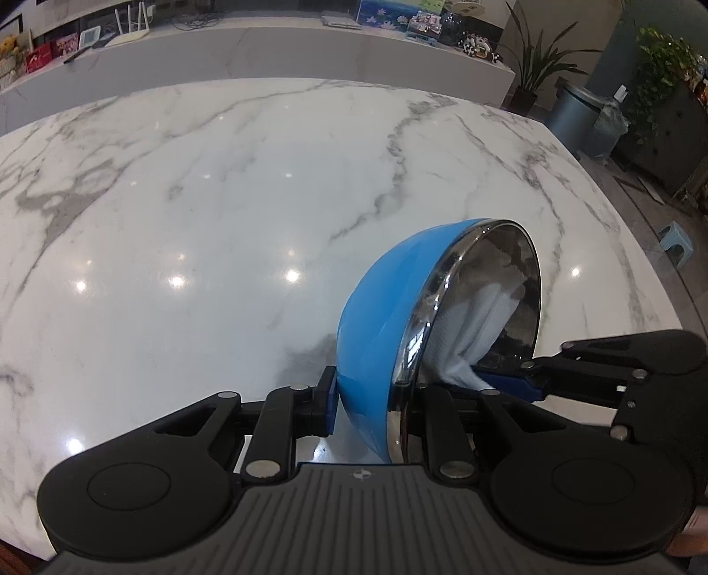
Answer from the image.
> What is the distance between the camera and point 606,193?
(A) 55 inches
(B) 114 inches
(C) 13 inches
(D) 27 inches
A
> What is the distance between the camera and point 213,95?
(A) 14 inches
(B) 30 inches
A
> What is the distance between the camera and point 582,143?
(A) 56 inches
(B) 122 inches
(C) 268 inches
A
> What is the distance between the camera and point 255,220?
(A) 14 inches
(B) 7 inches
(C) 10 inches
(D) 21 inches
C
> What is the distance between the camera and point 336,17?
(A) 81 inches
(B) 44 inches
B
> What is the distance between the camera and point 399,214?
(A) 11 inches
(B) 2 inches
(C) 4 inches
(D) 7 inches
A
